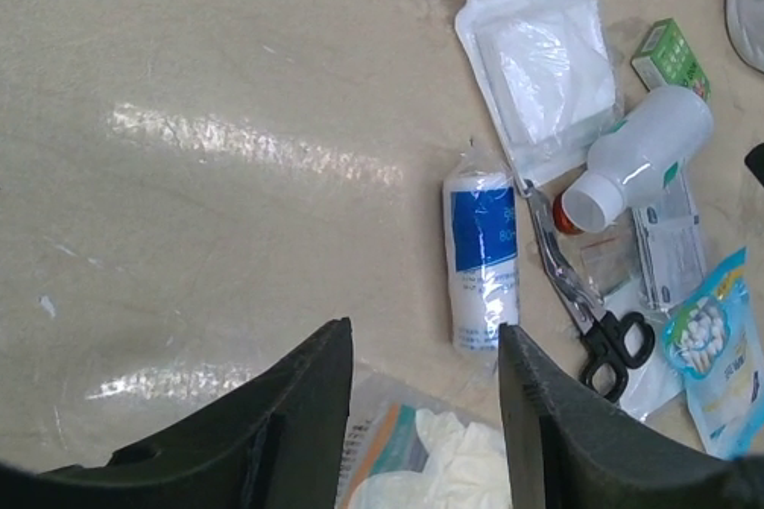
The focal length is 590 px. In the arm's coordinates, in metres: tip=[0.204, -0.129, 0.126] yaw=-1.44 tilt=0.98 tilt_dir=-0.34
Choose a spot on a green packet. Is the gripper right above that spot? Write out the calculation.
Green packet: at (664, 61)
Going straight down, the gripper lands at: (275, 290)
Offset right in the image ~ 0.231 m
Offset up in the image ~ 0.128 m
Image right, in the arm's axes = (cos(yaw), sin(yaw)) = (cos(-1.44), sin(-1.44)) = (0.130, -0.991)
Image up, in the arm's axes = (-sin(yaw), cos(yaw)) = (0.991, 0.130)
Move = offset right * image right + offset up * image up = 0.231 * (0.130, -0.991) + 0.128 * (0.991, 0.130) = (0.157, -0.212) m
Target = tip + move = (0.204, -0.129) + (0.157, -0.212) = (0.361, -0.341) m
Distance to move = sqrt(0.157**2 + (-0.212)**2) = 0.264 m
Lined up (within 0.02 m)? 0.264 >= 0.02, so no
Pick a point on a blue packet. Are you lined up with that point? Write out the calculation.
Blue packet: at (711, 342)
Going straight down, the gripper lands at: (275, 290)
Offset right in the image ~ 0.287 m
Offset up in the image ~ -0.049 m
Image right, in the arm's axes = (cos(yaw), sin(yaw)) = (cos(-1.44), sin(-1.44)) = (0.130, -0.991)
Image up, in the arm's axes = (-sin(yaw), cos(yaw)) = (0.991, 0.130)
Move = offset right * image right + offset up * image up = 0.287 * (0.130, -0.991) + (-0.049) * (0.991, 0.130) = (-0.011, -0.291) m
Target = tip + move = (0.204, -0.129) + (-0.011, -0.291) = (0.193, -0.420) m
Distance to move = sqrt((-0.011)**2 + (-0.291)**2) = 0.291 m
Lined up (within 0.02 m)? 0.291 >= 0.02, so no
